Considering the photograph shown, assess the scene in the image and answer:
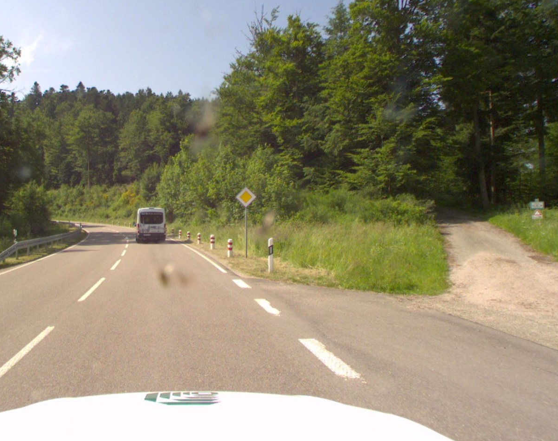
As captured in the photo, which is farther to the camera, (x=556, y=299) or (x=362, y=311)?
(x=556, y=299)

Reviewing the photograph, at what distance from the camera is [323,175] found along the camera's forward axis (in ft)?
132

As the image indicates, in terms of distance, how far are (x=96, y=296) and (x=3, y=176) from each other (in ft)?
141

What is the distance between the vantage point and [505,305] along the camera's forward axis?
33.8 ft

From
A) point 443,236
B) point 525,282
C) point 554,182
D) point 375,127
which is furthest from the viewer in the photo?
point 554,182

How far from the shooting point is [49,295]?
29.8 feet

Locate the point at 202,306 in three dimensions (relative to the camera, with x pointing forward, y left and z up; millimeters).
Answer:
(7866, 1387, -1504)

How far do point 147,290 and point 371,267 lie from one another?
6.26 m

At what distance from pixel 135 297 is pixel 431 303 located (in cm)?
601

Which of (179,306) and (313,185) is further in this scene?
(313,185)

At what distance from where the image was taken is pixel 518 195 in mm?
51347

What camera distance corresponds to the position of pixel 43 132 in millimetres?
51641

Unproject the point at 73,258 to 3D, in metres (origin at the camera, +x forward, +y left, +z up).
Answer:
(17.94, 8.79, -1.62)

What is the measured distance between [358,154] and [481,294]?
2912 cm

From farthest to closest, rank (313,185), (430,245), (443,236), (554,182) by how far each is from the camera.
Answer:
(554,182)
(313,185)
(443,236)
(430,245)

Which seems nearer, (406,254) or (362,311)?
(362,311)

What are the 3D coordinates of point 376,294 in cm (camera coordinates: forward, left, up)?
(1051, -195, -158)

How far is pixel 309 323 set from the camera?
695 centimetres

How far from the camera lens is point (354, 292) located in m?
10.8

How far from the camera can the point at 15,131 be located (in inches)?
1945

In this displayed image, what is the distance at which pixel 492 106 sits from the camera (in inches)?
1800

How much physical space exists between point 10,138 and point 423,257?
50.3 m

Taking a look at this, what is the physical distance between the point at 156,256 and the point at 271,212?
12.1m
